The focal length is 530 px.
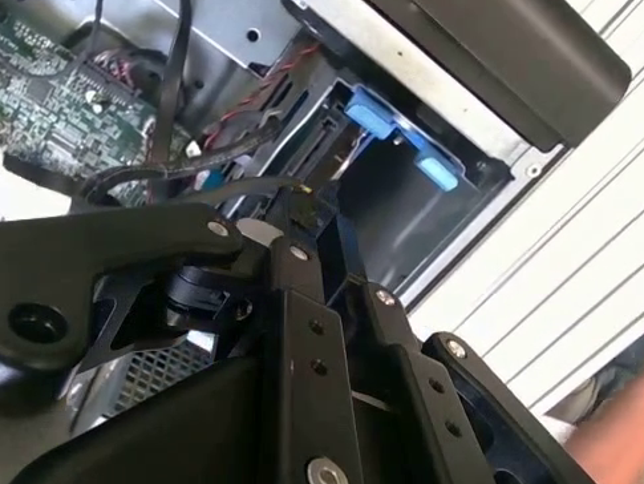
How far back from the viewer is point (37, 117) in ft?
0.975

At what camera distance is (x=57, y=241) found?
0.261 ft

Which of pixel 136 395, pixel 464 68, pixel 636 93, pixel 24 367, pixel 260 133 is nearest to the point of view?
pixel 24 367

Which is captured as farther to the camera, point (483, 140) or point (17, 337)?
point (483, 140)

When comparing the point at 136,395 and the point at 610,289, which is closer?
the point at 136,395

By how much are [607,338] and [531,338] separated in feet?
0.219

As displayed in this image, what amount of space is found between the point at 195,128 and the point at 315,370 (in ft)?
0.861

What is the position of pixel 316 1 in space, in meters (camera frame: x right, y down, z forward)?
(-0.002, -0.068, 0.149)

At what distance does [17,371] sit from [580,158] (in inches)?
14.97

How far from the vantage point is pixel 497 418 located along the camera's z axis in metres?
0.103

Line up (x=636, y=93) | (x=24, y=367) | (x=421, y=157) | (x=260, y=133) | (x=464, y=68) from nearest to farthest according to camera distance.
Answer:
(x=24, y=367)
(x=464, y=68)
(x=421, y=157)
(x=260, y=133)
(x=636, y=93)

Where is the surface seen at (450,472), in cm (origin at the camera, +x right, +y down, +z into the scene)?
(1.8, 3.2, 7.4)

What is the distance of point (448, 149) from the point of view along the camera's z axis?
0.616ft

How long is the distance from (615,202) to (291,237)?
33.7 cm

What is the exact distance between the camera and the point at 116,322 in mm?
92

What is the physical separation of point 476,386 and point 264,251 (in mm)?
53

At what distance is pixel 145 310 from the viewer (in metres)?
0.102

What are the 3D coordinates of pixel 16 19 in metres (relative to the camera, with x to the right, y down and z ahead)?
(-0.165, -0.120, 0.274)

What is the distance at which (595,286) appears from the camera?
0.416 m

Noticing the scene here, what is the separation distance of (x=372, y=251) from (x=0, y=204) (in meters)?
0.231

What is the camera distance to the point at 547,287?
1.354ft

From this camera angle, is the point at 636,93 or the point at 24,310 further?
the point at 636,93

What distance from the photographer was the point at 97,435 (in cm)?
6.2
